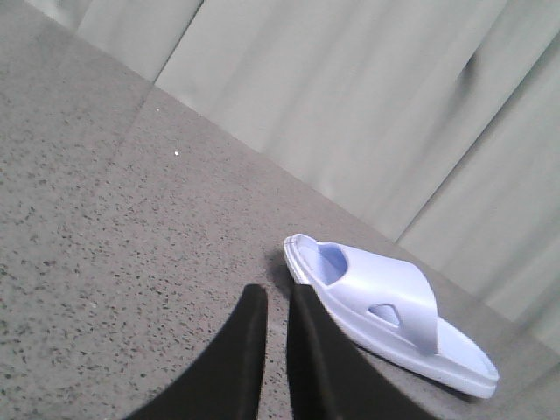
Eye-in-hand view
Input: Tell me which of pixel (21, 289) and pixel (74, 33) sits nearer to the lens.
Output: pixel (21, 289)
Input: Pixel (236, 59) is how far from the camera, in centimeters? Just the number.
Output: 58.9
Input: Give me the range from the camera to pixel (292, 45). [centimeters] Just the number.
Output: 58.6
